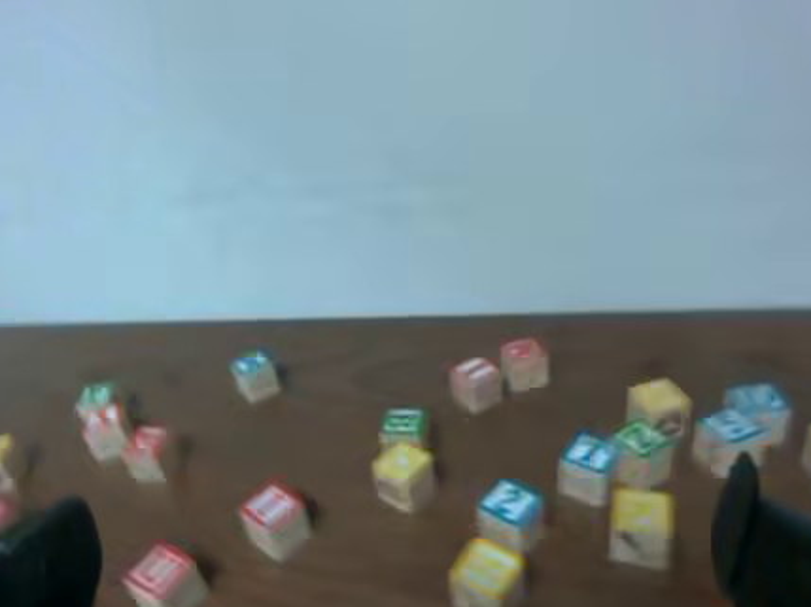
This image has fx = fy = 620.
Query: How far is the red-faced cube @ (167, 587) from the end effector fingertips?
Result: 314 millimeters
Query: Calculate the end-effector-frame translation, excluding approach, that aligns the gripper with the yellow-faced cube @ (490, 568).
Result: 47 millimeters right, then 183 millimeters down
Query: Is the yellow cube @ (658, 401) still farther away than 550 millimeters along the line the tool tip is pointing?
Result: no
Query: Is the yellow-faced cube @ (490, 568) still farther away than 100 millimeters along the line the tool tip is pointing?
Result: yes
Query: In this picture, the yellow cube @ (658, 401) is left of the gripper or right?
Result: right
